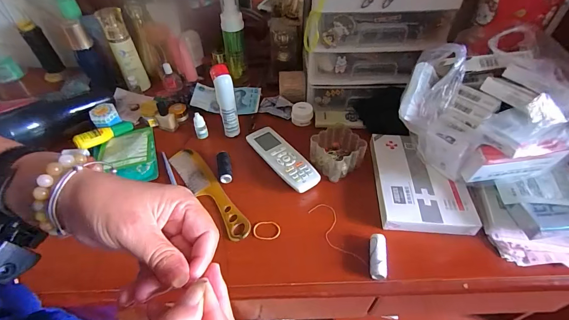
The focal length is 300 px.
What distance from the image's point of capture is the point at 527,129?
0.331m

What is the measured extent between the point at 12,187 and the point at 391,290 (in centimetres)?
40.7

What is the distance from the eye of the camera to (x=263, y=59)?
0.659 meters

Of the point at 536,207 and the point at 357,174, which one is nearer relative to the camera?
the point at 536,207

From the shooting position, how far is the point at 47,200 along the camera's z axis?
0.223m

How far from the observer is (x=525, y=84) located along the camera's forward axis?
0.374 metres

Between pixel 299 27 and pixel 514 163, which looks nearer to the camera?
pixel 514 163

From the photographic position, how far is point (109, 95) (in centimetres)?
60.9

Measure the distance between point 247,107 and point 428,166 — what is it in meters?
0.352

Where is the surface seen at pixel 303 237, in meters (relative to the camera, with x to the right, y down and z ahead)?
(0.026, 0.110, 0.429)

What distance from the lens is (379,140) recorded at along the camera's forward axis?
0.528m

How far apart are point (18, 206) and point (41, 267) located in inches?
8.63

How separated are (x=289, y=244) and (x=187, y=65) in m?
0.423

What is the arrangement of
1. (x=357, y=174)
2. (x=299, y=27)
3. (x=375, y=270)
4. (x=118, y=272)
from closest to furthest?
1. (x=375, y=270)
2. (x=118, y=272)
3. (x=357, y=174)
4. (x=299, y=27)

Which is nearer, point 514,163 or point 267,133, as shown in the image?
point 514,163

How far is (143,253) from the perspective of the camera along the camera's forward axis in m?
0.203

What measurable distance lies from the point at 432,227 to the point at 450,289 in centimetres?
8.0

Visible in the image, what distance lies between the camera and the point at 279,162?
0.497 m

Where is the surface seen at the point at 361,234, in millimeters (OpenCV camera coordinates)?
(110, 105, 429)

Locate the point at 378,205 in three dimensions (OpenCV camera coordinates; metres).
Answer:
(0.144, 0.070, 0.460)

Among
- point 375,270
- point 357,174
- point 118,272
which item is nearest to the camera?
point 375,270

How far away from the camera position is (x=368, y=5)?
461mm

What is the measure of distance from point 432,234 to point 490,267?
78mm
